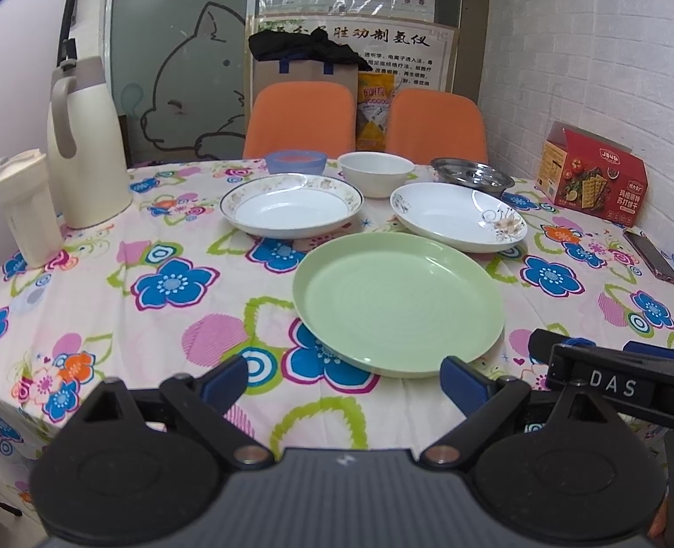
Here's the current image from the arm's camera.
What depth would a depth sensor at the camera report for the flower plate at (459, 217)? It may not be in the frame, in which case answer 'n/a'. Roughly 428 mm from the viewpoint.
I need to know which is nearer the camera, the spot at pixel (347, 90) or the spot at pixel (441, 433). The nearer one is the spot at pixel (441, 433).
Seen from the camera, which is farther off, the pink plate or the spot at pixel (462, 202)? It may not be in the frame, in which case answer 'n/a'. n/a
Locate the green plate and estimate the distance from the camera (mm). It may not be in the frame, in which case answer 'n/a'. (398, 302), 278 mm
